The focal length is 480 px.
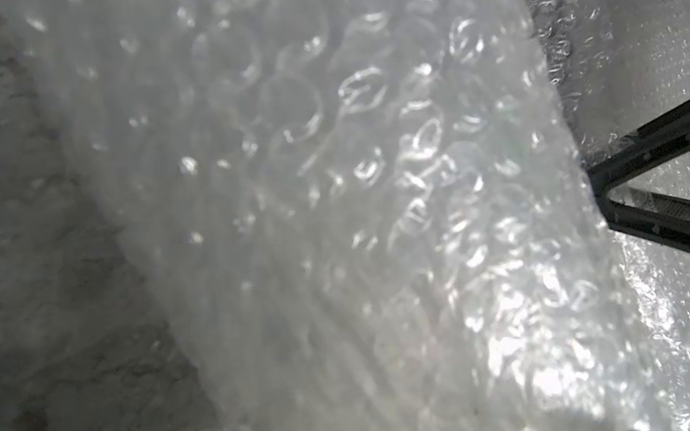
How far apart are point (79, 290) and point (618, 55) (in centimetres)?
25.6

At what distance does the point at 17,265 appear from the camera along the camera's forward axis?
0.360 ft

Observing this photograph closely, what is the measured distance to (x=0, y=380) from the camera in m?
0.108

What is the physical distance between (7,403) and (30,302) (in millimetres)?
18

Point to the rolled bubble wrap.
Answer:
(355, 158)

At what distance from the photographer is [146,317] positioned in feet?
0.396

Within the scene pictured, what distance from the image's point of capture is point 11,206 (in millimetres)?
109

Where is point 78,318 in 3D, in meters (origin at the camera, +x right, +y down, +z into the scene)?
(-0.054, 0.020, 0.114)

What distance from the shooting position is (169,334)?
0.403 ft

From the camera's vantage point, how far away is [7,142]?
0.109 meters

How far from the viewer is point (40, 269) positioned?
111 mm

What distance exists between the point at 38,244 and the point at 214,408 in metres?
0.051

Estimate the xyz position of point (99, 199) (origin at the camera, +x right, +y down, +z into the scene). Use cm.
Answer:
(-5.1, -0.4, 11.6)

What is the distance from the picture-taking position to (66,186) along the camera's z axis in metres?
0.113
